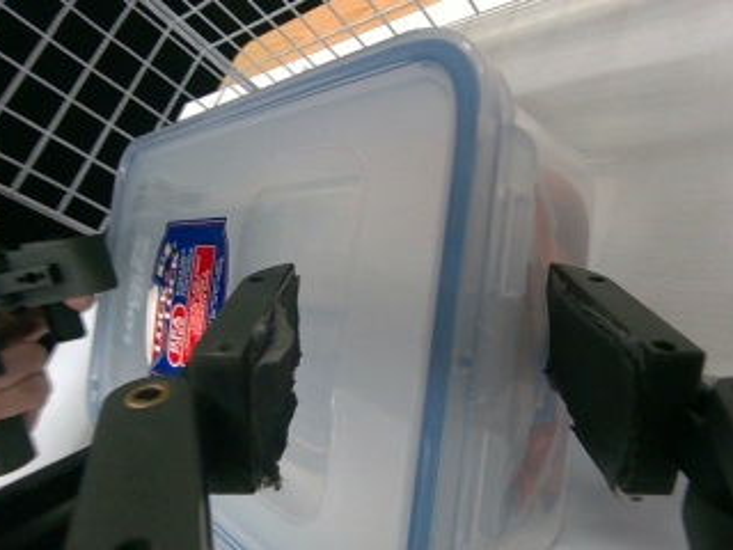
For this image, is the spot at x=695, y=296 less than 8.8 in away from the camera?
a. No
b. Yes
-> b.
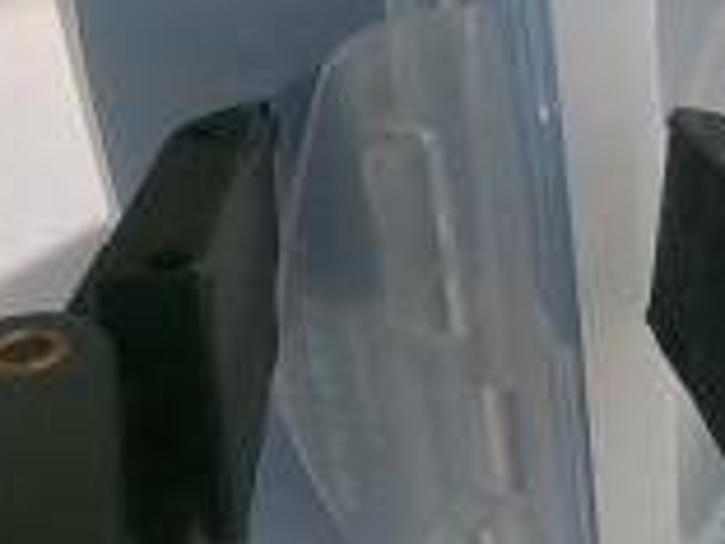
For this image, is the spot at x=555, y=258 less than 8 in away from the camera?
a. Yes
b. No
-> a.
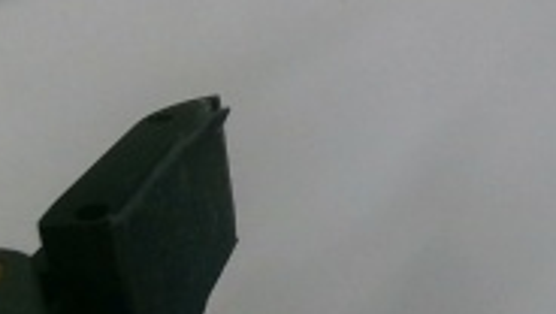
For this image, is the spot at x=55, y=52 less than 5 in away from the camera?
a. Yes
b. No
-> b.
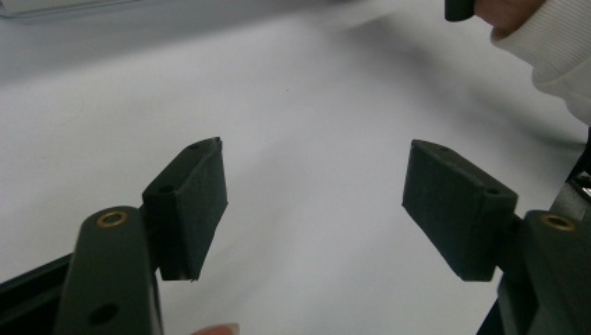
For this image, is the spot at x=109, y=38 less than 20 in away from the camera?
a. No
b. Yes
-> b.
